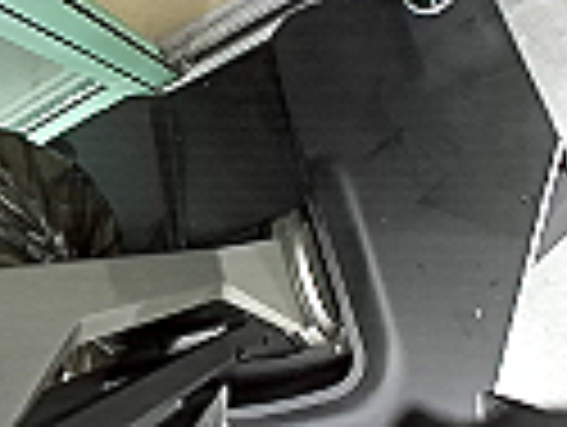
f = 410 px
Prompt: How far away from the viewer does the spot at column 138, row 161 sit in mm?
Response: 527 mm

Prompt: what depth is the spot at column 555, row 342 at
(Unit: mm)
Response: 566 mm

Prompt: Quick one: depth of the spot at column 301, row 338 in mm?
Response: 332 mm

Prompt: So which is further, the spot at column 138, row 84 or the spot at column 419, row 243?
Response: The spot at column 138, row 84

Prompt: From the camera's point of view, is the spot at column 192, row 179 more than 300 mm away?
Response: Yes

